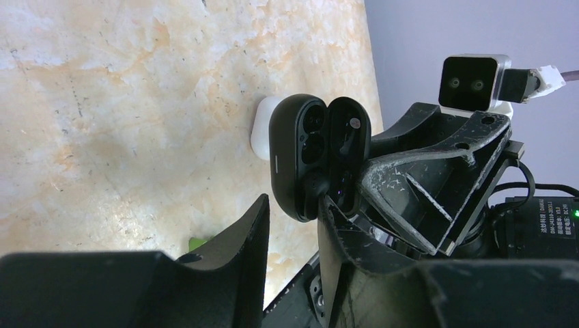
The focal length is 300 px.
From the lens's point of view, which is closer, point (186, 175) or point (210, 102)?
point (186, 175)

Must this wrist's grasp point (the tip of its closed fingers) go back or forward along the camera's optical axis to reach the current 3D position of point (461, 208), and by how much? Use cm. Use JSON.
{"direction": "forward", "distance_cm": 2.9}

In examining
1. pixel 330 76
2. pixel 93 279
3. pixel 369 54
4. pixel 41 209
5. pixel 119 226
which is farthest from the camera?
pixel 369 54

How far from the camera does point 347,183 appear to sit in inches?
5.93

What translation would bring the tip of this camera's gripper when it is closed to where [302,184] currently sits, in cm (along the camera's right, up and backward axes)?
(0.4, 0.9, 0.3)

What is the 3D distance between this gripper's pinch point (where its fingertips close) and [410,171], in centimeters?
6.7

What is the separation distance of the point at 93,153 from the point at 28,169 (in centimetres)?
3.4

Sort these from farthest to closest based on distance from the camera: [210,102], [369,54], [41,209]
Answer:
[369,54] → [210,102] → [41,209]

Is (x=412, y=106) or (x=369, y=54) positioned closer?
(x=412, y=106)

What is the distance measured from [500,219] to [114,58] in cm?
31.5

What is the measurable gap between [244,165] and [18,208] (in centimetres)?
16.8

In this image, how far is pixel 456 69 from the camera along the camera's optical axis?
234mm

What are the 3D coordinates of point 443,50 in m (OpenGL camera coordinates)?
(0.274, 0.208, -0.538)

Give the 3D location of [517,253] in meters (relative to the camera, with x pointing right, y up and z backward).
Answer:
(0.171, -0.068, -0.224)

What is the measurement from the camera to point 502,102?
22.6 cm

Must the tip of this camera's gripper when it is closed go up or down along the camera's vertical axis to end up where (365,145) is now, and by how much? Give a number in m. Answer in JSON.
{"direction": "up", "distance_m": 0.028}

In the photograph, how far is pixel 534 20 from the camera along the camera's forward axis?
1.497 feet

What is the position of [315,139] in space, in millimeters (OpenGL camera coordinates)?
(10, 12, -144)

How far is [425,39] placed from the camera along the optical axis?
21.55 inches

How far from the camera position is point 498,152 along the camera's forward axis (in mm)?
188

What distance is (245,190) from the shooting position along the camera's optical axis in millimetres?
294

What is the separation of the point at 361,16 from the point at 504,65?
0.365m

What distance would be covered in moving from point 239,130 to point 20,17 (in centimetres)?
16.8

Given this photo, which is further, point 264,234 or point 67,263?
point 264,234

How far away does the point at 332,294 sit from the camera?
3.66 inches

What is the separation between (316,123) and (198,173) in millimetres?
145

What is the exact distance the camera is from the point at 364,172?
140 millimetres
